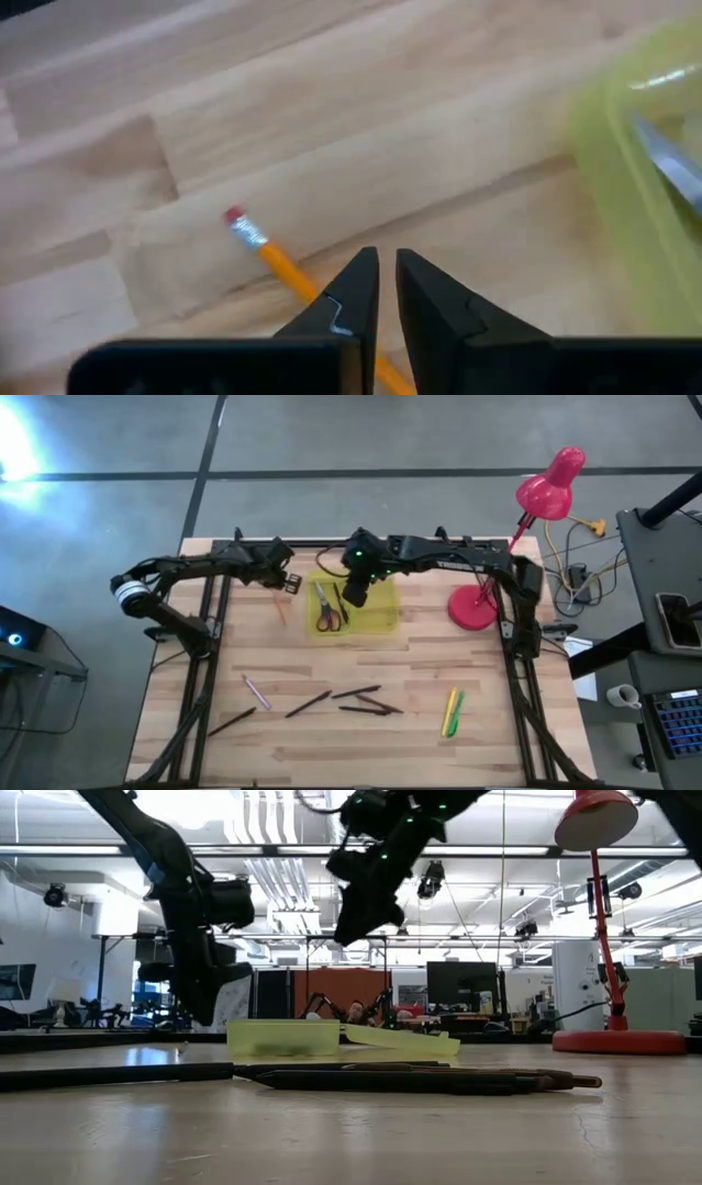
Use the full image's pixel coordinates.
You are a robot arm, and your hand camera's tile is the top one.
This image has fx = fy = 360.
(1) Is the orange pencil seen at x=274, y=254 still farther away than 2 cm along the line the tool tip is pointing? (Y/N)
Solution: Y
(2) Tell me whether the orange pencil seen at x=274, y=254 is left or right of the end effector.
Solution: Pretty sure it's left.
